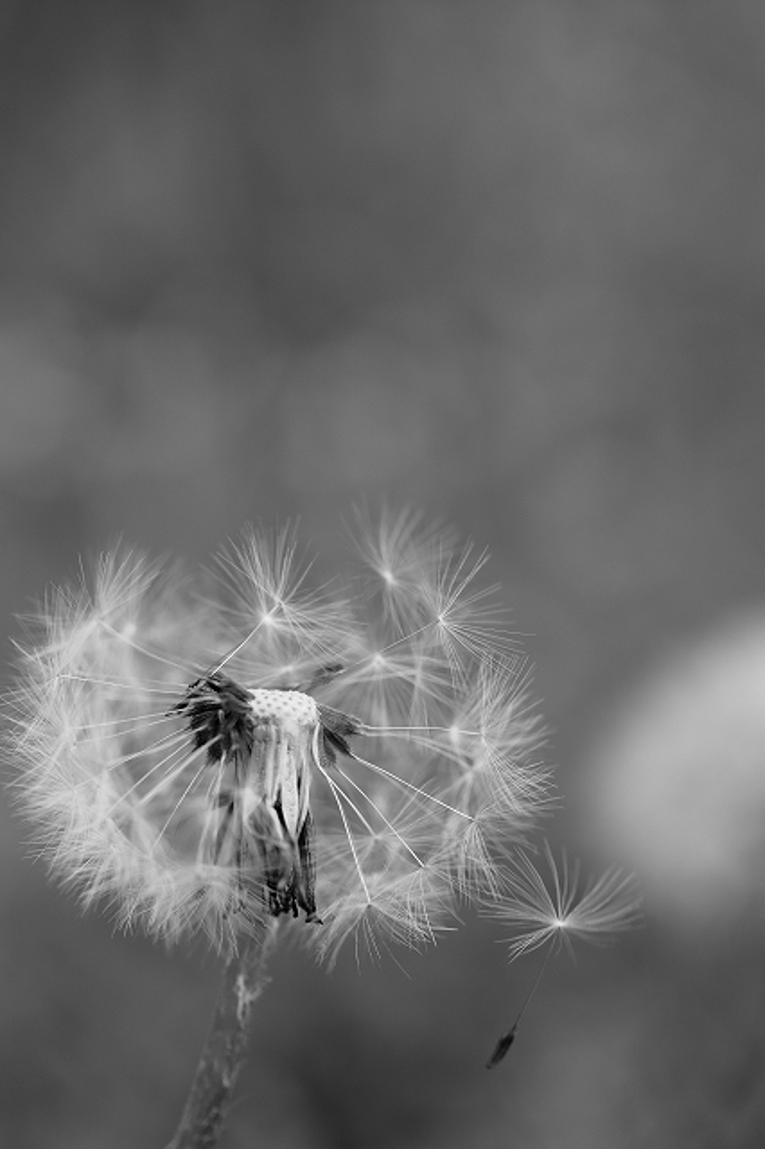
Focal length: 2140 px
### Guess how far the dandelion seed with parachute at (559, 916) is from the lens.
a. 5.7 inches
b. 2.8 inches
a

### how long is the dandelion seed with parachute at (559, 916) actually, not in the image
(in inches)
0.6 inches

